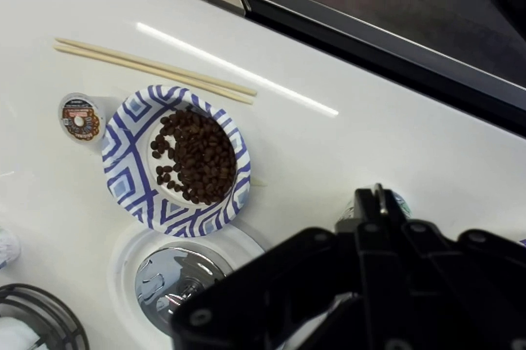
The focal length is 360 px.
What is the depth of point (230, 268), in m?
0.409
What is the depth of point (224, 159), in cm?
35.9
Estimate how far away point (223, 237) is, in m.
0.390
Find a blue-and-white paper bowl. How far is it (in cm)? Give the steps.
Position in the image: (178, 218)
Edge pixels: (112, 117), (241, 207)
Size in pixels = √((241 − 112)² + (207 − 117)²) = 157 px
Actual size ≈ 14.8 cm
Distance from the camera = focal length × actual size / size in pixels = 360 × 14.8 / 157 = 33.9 cm
